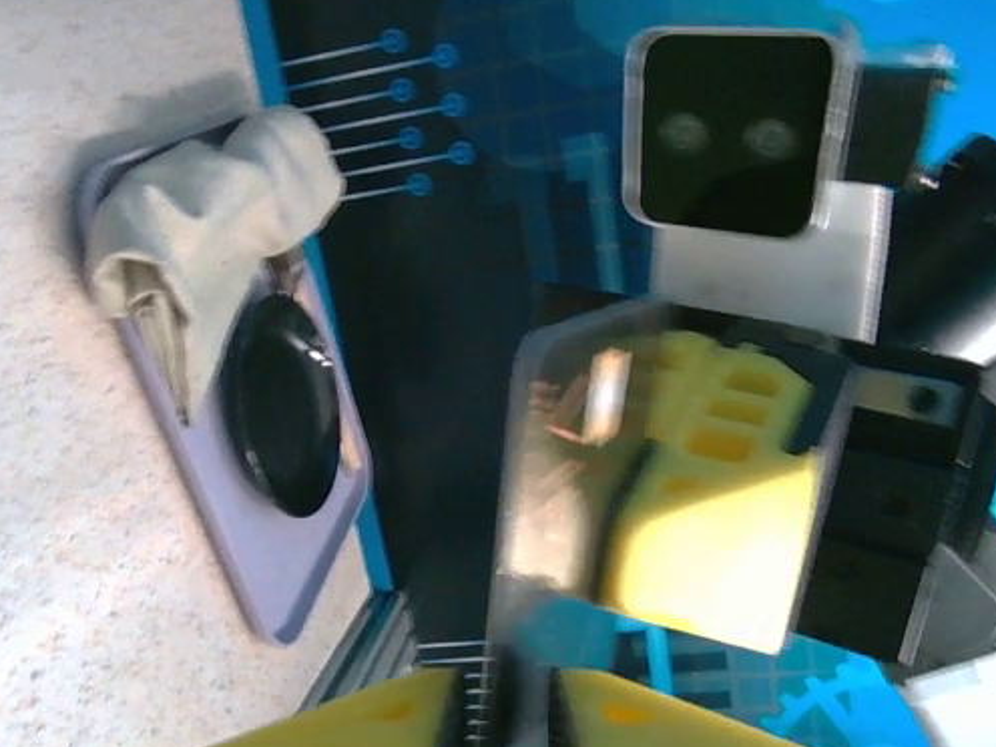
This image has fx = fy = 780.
<question>Is the thin silvery-grey credit card within 2 cm of the gripper's line of approach? True or false?</question>
<answer>false</answer>
<question>Horizontal alignment with the lilac tray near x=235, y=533 requires moving which way, left or right? Tell me briefly.</question>
<answer>Going by the photo, left.</answer>
<question>For alignment with the beige cloth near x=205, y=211, would you move the gripper left or right? Tell me briefly.</question>
<answer>I'd say left.</answer>
<question>How far ahead of the fingertips, along the approach axis, is the lilac tray, in cm? Tell me briefly.</question>
<answer>I'd say 31.3 cm.</answer>
